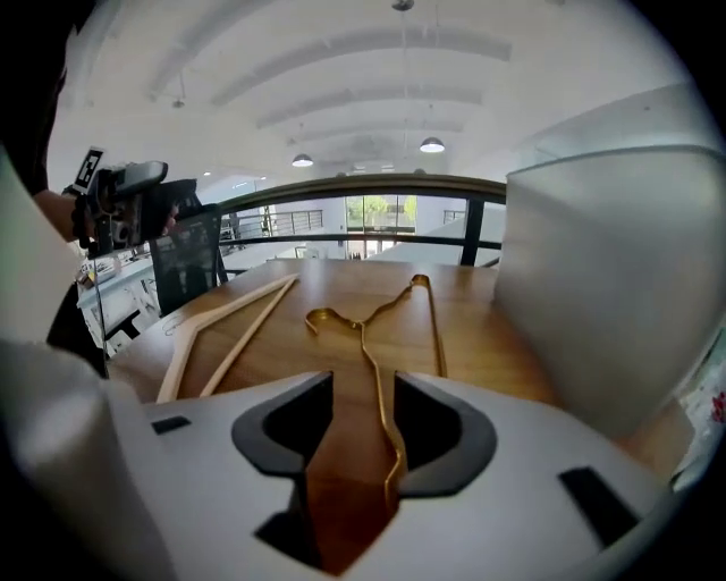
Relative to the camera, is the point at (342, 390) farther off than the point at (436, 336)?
No

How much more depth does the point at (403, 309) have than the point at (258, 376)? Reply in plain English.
Behind the point at (258, 376), at a greater camera distance, sits the point at (403, 309), by 12.4 cm.

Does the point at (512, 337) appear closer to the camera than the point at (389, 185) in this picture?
Yes

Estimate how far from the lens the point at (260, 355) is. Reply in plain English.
From the viewpoint of this photo, the point at (260, 355) is 18.8 cm away.

